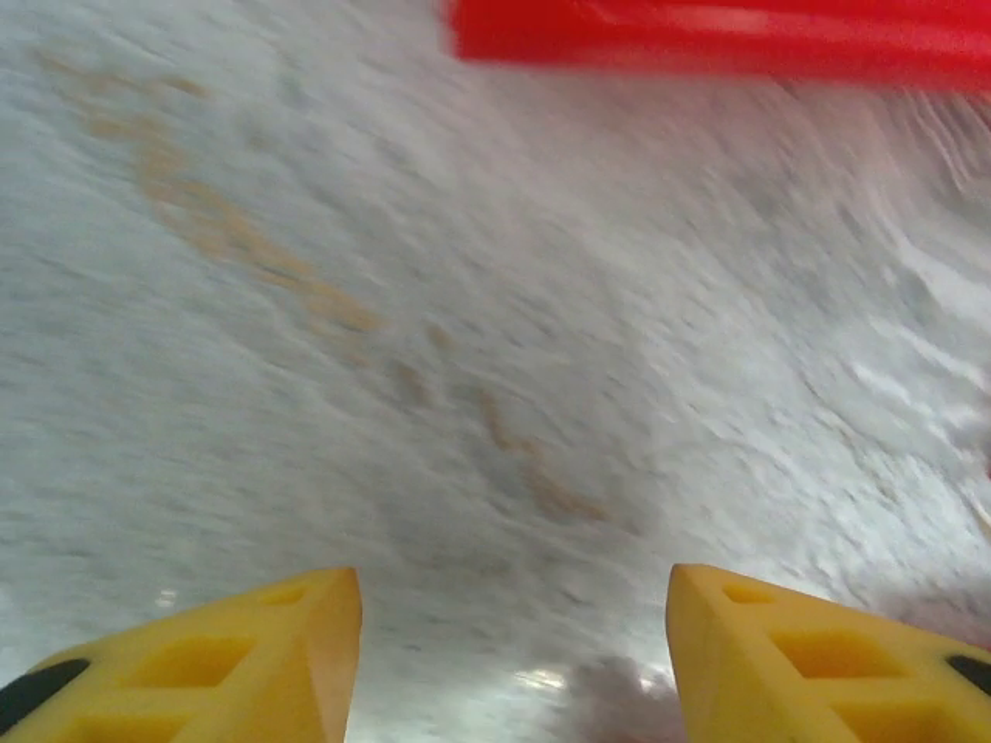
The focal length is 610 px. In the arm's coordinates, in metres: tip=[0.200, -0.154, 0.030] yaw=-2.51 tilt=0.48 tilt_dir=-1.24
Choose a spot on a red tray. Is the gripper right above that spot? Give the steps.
Red tray: pixel (728, 34)
Spot straight below the gripper: (496, 566)
Offset right in the picture ≈ 0.026 m
Offset up in the picture ≈ 0.080 m
Picture right, in the arm's axes = (cos(yaw), sin(yaw)) = (cos(-2.51), sin(-2.51)) = (-0.807, -0.590)
Picture up, in the arm's axes = (-sin(yaw), cos(yaw)) = (0.590, -0.807)
Move = offset right × picture right + offset up × picture up = 0.026 × (-0.807, -0.590) + 0.080 × (0.590, -0.807) = (0.026, -0.080) m
Target = tip + move = (0.200, -0.154) + (0.026, -0.080) = (0.226, -0.234) m
Distance to move = √(0.026² + (-0.080)²) = 0.084 m
Lined up (within 0.02 m)? 0.084 ≥ 0.02, so no
